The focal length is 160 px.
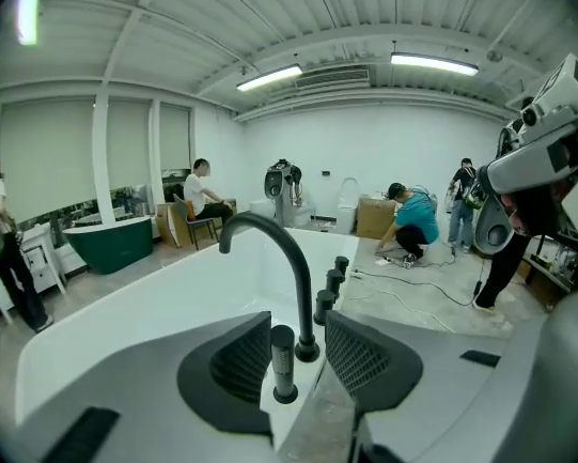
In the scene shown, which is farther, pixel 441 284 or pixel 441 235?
pixel 441 235

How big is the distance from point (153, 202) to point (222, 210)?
147.8cm

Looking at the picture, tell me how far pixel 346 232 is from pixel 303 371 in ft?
8.328

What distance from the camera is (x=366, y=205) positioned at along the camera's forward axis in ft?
7.413

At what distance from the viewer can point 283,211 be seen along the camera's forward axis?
258.4 centimetres

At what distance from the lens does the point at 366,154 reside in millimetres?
2661

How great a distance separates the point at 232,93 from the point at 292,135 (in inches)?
60.49

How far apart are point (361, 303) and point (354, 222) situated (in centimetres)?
173.6

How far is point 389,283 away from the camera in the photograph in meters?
1.291

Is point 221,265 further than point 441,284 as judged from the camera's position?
No

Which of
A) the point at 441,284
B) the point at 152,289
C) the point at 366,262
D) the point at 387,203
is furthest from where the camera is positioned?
the point at 387,203

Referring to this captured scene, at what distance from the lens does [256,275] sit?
110.3 cm

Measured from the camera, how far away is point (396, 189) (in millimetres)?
1549

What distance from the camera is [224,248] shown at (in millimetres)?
317

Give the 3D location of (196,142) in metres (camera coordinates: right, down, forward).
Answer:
(-1.812, -1.721, 2.691)

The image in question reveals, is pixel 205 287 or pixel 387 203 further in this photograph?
pixel 387 203

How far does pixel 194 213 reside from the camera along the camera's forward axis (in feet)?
6.684

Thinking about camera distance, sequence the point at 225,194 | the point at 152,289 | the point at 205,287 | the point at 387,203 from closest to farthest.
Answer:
1. the point at 152,289
2. the point at 205,287
3. the point at 387,203
4. the point at 225,194

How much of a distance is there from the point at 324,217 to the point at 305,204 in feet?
2.118

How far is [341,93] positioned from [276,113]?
1.540 meters

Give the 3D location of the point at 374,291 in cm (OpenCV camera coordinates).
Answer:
(72.9, 51.4, 122.7)

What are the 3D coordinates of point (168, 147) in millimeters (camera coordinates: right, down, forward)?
(-2184, -1522, 2358)

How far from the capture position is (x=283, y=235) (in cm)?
22.8
